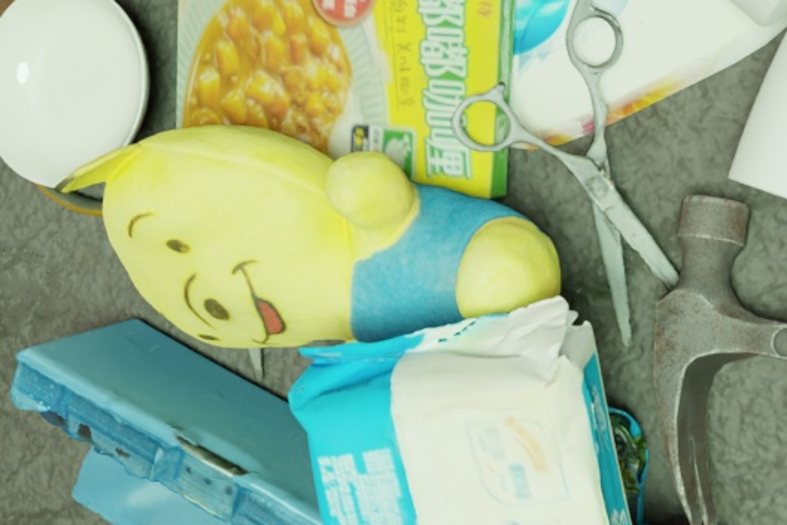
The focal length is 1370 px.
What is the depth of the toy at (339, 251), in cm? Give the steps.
Endpoints: (106, 235), (550, 238)
Physical span ≈ 19.7 cm
Span in the image = sqrt((550 - 106)^2 + (238 - 235)^2) = 444 px
Depth = focal length * physical span / span in the image = 1370 * 19.7 / 444 = 60.8 cm
